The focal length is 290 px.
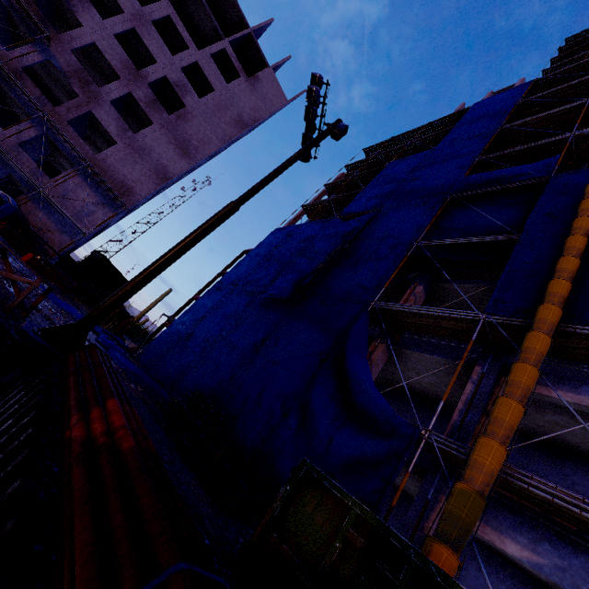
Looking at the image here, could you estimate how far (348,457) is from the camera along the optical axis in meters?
7.37

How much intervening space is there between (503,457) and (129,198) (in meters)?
31.1

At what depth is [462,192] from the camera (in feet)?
50.4

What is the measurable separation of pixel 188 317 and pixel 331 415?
1588cm

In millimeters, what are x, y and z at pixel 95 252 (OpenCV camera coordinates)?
(-23532, -4945, 34781)

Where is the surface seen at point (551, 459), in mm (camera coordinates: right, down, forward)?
(8755, 5623, 10023)

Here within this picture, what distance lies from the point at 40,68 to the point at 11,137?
9730 mm

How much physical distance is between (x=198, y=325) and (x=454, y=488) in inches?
677

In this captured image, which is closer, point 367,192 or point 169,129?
point 367,192

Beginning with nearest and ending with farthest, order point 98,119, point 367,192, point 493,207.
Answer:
point 493,207, point 367,192, point 98,119

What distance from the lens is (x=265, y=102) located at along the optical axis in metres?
34.9

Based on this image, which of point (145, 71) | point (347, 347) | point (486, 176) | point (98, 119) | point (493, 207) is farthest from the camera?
point (145, 71)

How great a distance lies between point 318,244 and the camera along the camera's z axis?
1850 centimetres

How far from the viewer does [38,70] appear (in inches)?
1068

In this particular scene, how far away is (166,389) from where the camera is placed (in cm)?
1517

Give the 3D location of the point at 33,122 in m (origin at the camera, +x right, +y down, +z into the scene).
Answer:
(-20.14, -13.25, 22.73)

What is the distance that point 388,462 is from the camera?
22.7 ft

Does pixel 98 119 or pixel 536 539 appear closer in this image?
pixel 536 539

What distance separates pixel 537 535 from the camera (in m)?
6.19

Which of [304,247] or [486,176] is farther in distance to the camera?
[304,247]

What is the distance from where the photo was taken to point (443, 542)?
14.1 ft

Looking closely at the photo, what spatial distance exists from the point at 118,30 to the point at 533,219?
1368 inches

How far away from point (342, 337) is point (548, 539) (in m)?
7.01
